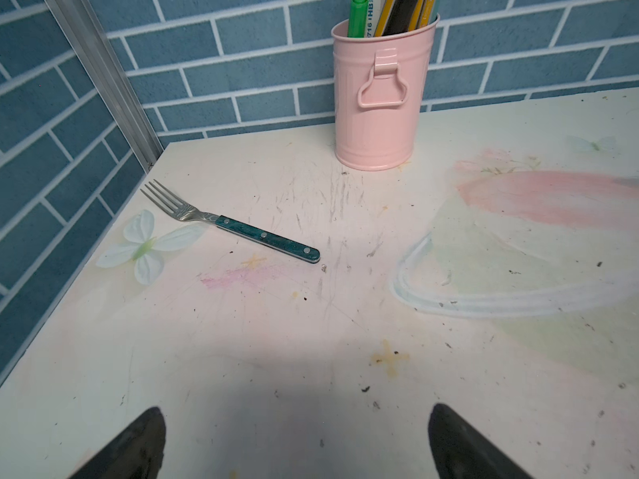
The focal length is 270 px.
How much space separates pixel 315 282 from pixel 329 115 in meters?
0.291

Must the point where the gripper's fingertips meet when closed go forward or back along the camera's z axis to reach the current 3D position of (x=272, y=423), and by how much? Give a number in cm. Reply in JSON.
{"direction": "forward", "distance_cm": 6.7}

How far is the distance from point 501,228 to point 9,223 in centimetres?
46.9

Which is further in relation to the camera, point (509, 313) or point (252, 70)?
point (252, 70)

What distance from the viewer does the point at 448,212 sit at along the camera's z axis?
271 millimetres

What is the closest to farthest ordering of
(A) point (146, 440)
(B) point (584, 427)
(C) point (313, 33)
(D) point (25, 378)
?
(A) point (146, 440) < (B) point (584, 427) < (D) point (25, 378) < (C) point (313, 33)

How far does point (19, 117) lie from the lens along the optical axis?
0.868 ft

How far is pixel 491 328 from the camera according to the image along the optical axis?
0.191 m

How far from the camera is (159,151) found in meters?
0.450

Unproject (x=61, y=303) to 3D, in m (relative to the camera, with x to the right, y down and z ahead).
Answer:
(-0.247, 0.057, 0.231)

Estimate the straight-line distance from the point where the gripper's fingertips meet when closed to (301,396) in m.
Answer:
0.085

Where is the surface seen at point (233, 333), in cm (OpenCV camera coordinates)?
(-6.8, 6.9, 19.9)

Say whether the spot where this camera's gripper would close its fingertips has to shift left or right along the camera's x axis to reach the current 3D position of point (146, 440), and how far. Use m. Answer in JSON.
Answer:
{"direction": "left", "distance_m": 0.042}

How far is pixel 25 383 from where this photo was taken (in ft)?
0.595

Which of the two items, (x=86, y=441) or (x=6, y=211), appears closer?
(x=86, y=441)

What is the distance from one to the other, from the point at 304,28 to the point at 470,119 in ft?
0.790

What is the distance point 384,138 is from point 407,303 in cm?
17.4

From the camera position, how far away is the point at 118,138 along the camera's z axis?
1.314 feet

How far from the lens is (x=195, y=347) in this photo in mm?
193

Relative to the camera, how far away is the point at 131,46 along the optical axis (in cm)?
36.6

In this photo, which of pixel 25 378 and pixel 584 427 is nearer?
pixel 584 427

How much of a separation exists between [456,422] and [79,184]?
444 millimetres

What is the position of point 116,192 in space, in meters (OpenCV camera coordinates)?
(-0.308, -0.066, 0.385)

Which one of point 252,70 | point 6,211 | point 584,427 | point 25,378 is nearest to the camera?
point 584,427

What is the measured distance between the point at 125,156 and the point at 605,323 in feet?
1.869

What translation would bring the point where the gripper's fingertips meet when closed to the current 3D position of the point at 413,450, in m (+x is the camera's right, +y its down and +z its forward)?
(0.061, 0.050, 0.056)

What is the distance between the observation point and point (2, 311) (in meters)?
0.228
